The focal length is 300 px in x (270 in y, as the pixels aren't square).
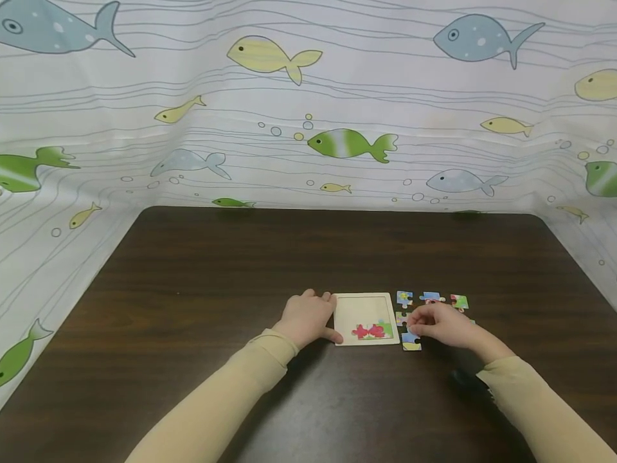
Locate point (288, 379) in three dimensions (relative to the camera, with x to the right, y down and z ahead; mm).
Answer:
(-30, 255, 469)

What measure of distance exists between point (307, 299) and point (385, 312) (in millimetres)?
160

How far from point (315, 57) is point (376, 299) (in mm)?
466

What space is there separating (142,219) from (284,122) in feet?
1.45

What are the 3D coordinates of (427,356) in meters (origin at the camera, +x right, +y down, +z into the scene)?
(0.193, 0.225, 0.465)

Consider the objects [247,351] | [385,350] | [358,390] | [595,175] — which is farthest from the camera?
[595,175]

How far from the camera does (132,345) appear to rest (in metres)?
0.51

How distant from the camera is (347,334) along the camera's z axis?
0.51 meters

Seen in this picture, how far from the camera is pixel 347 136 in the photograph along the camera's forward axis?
56.8cm

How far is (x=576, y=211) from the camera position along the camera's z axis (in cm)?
61.6

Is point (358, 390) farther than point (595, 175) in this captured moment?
No

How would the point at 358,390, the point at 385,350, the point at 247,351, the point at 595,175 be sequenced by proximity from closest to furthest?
the point at 247,351 < the point at 358,390 < the point at 385,350 < the point at 595,175

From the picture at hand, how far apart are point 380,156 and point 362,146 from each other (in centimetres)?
4.5

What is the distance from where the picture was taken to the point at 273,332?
1.352 ft

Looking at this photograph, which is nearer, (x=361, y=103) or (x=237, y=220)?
(x=361, y=103)

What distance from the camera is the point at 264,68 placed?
0.48 meters

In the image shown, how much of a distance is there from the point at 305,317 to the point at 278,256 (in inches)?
8.56

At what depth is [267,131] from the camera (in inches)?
22.49

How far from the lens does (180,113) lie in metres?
0.54

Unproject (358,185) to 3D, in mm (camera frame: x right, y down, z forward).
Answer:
(114, -117, 665)

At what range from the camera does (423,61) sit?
0.45 m

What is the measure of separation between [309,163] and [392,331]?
1.294 ft

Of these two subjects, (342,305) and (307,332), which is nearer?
(307,332)
